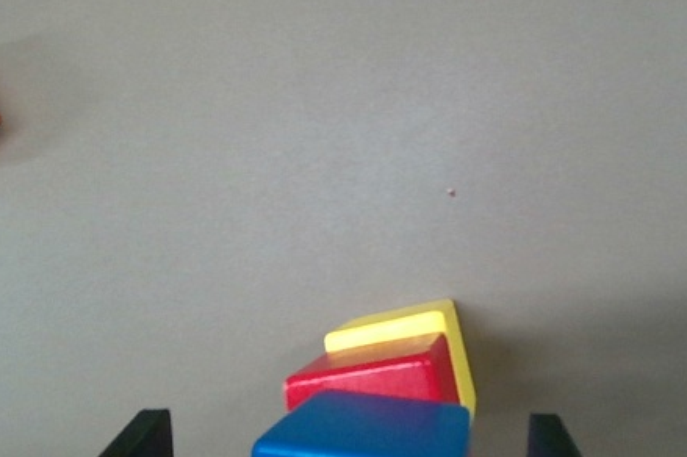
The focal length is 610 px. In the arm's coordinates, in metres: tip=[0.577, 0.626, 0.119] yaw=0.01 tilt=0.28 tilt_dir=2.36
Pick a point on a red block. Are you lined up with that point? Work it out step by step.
Red block: at (412, 367)
Going straight down, the gripper lands at: (356, 429)
Offset right in the picture ≈ 0.010 m
Offset up in the picture ≈ 0.012 m
Picture right, in the arm's axes = (cos(yaw), sin(yaw)) = (cos(0.01), sin(0.01)) = (1.000, 0.010)
Picture up, in the arm's axes = (-sin(yaw), cos(yaw)) = (-0.010, 1.000)
Move = offset right * picture right + offset up * picture up = 0.010 * (1.000, 0.010) + 0.012 * (-0.010, 1.000) = (0.010, 0.012) m
Goal = tip + move = (0.577, 0.626) + (0.010, 0.012) = (0.587, 0.638) m
Length of the move = sqrt(0.010^2 + 0.012^2) = 0.016 m
Lined up (within 0.02 m)? 0.016 < 0.02, so yes
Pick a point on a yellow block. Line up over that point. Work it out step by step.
Yellow block: at (432, 316)
Going straight down, the gripper lands at: (356, 429)
Offset right in the picture ≈ 0.009 m
Offset up in the picture ≈ 0.023 m
Picture right, in the arm's axes = (cos(yaw), sin(yaw)) = (cos(0.01), sin(0.01)) = (1.000, 0.010)
Picture up, in the arm's axes = (-sin(yaw), cos(yaw)) = (-0.010, 1.000)
Move = offset right * picture right + offset up * picture up = 0.009 * (1.000, 0.010) + 0.023 * (-0.010, 1.000) = (0.009, 0.023) m
Goal = tip + move = (0.577, 0.626) + (0.009, 0.023) = (0.586, 0.649) m
Length of the move = sqrt(0.009^2 + 0.023^2) = 0.025 m
Lined up already (within 0.02 m)? 0.025 >= 0.02, so no
